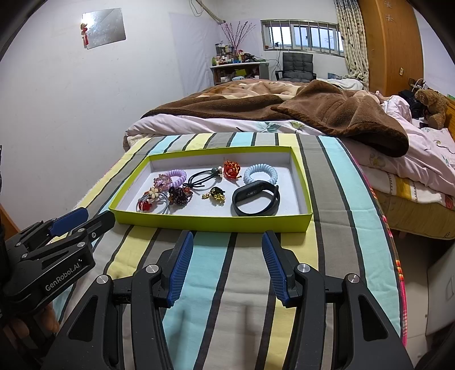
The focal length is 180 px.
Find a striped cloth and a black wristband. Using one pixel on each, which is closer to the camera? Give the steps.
Striped cloth: pixel (228, 320), depth ≈ 12.9 cm
Black wristband: pixel (255, 188), depth ≈ 23.6 cm
Compare the depths: 12.9 < 23.6
Closer: striped cloth
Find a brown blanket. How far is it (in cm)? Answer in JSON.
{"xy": [338, 112], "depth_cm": 45.7}
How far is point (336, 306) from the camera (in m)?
0.060
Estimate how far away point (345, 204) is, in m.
0.207
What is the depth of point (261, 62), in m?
1.801
